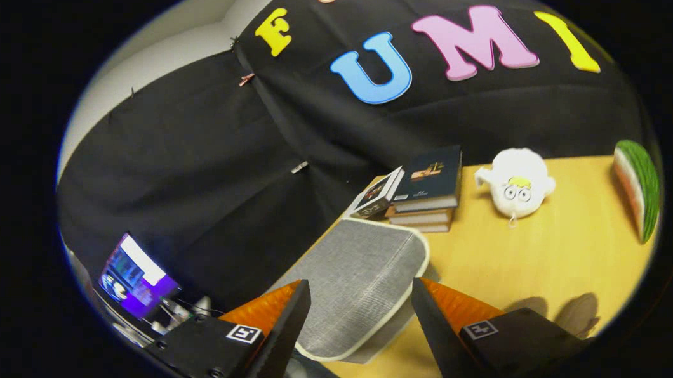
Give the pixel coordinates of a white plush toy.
(x=519, y=184)
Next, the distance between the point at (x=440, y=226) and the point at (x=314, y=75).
910 mm.
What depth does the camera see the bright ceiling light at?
I don't see any bright ceiling light in this image.
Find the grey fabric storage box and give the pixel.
(x=357, y=282)
